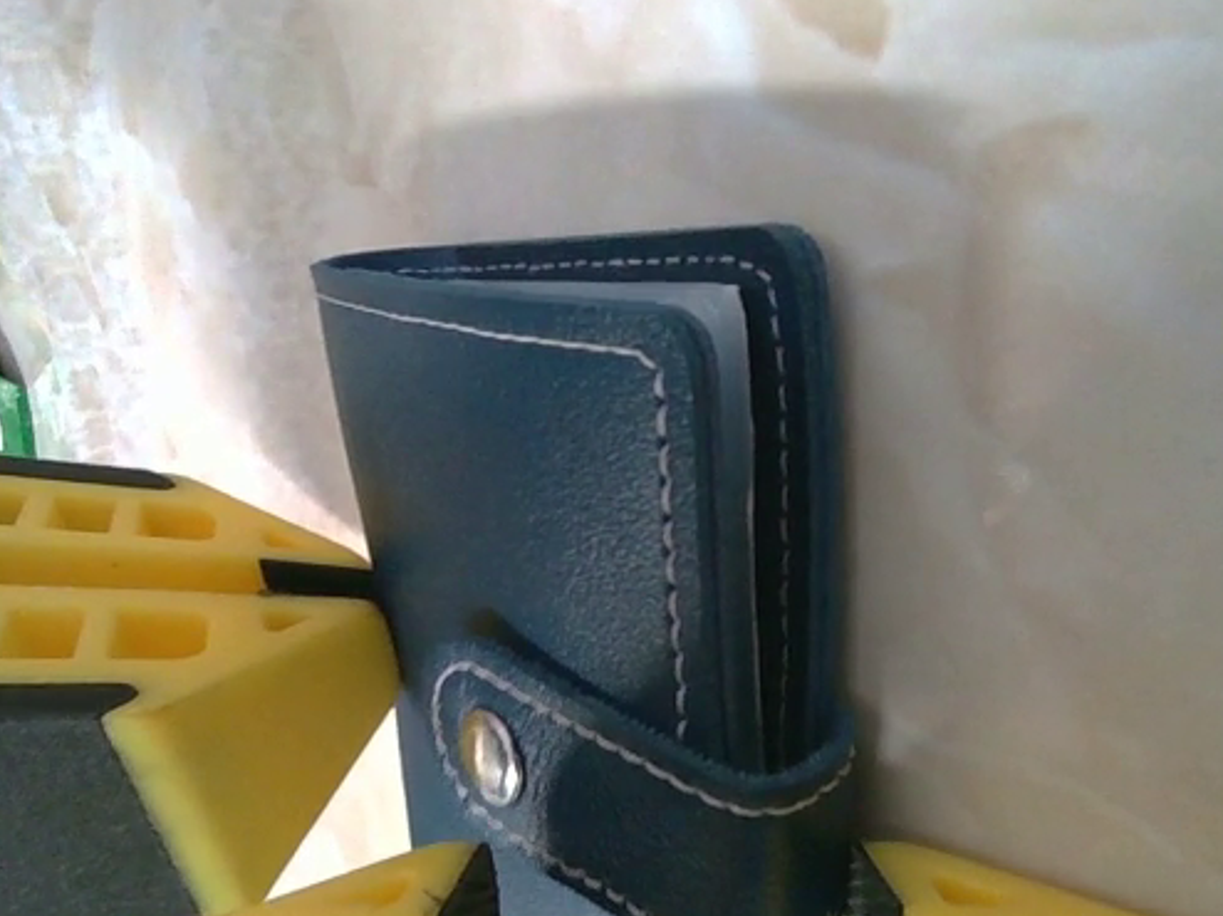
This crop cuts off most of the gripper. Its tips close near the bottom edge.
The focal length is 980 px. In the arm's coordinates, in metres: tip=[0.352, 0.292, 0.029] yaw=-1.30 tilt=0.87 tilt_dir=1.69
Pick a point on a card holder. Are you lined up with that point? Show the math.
Card holder: at (592, 424)
Where the gripper would land, going straight down: (672, 891)
Offset right in the picture ≈ -0.006 m
Offset up in the picture ≈ 0.045 m
Picture right, in the arm's axes = (cos(yaw), sin(yaw)) = (cos(-1.30), sin(-1.30)) = (0.267, -0.964)
Picture up, in the arm's axes = (-sin(yaw), cos(yaw)) = (0.964, 0.267)
Move = offset right · picture right + offset up · picture up = -0.006 · (0.267, -0.964) + 0.045 · (0.964, 0.267) = (0.042, 0.018) m
New position = tip + move = (0.352, 0.292) + (0.042, 0.018) = (0.394, 0.310) m
Length of the move = √(0.042² + 0.018²) = 0.046 m
Lined up (within 0.02 m)? 0.046 ≥ 0.02, so no
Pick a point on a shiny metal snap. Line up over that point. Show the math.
Shiny metal snap: at (486, 748)
Where the gripper would land, going straight down: (672, 891)
Offset right in the picture ≈ -0.025 m
Offset up in the picture ≈ 0.006 m
Picture right, in the arm's axes = (cos(yaw), sin(yaw)) = (cos(-1.30), sin(-1.30)) = (0.267, -0.964)
Picture up, in the arm's axes = (-sin(yaw), cos(yaw)) = (0.964, 0.267)
Move = offset right · picture right + offset up · picture up = -0.025 · (0.267, -0.964) + 0.006 · (0.964, 0.267) = (-0.001, 0.026) m
New position = tip + move = (0.352, 0.292) + (-0.001, 0.026) = (0.351, 0.318) m
Length of the move = √((-0.001)² + 0.026²) = 0.026 m
Lined up before the move (within 0.02 m)? 0.026 ≥ 0.02, so no
